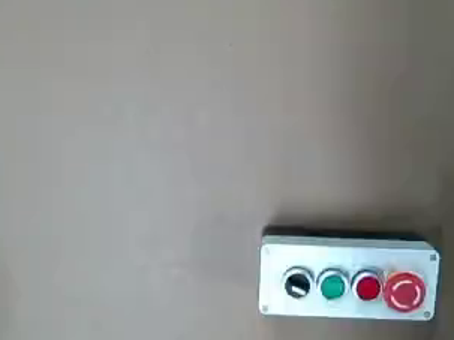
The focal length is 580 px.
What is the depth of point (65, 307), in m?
0.637
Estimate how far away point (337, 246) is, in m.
0.554
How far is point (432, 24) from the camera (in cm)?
57.3
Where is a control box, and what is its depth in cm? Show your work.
Position in the image: (351, 276)
Edges: (260, 270), (438, 278)
Size in pixels = sqrt((438 - 260)^2 + (278 - 270)^2) = 178 px
Real size ≈ 17.0 cm
Depth = focal length * real size / size in pixels = 580 * 17.0 / 178 = 55.4 cm
